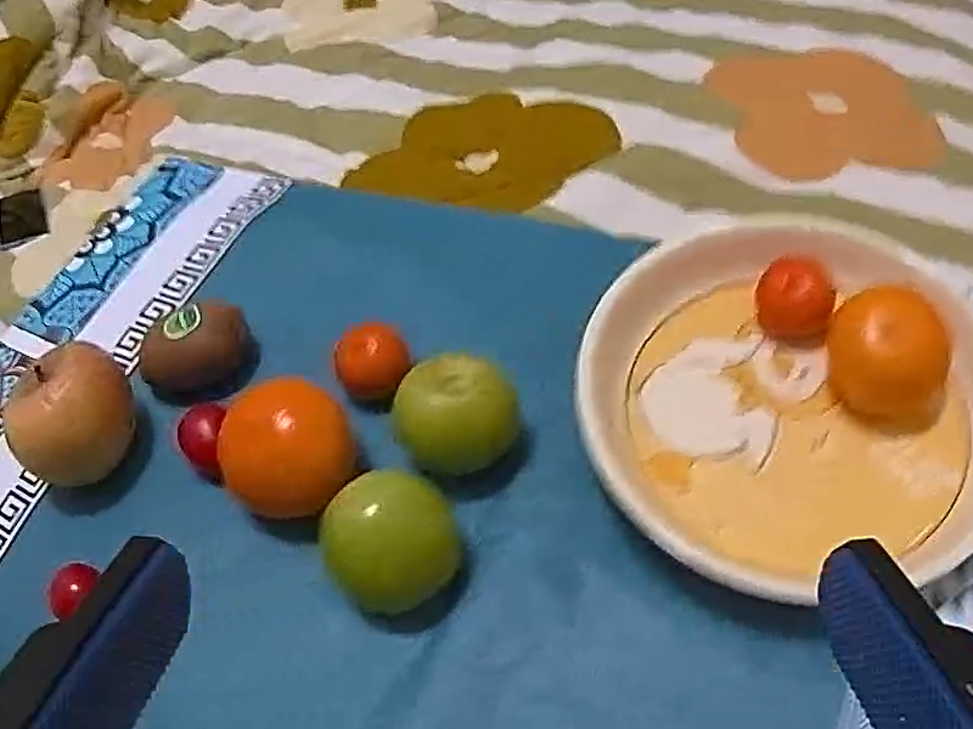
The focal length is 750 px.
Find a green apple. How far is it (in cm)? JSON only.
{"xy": [387, 533], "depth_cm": 26.0}
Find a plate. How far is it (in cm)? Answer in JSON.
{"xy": [697, 265], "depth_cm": 35.7}
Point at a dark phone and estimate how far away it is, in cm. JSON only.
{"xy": [22, 215], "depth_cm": 86.7}
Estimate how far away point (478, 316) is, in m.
0.39
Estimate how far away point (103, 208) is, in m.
0.85
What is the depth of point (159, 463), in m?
0.35
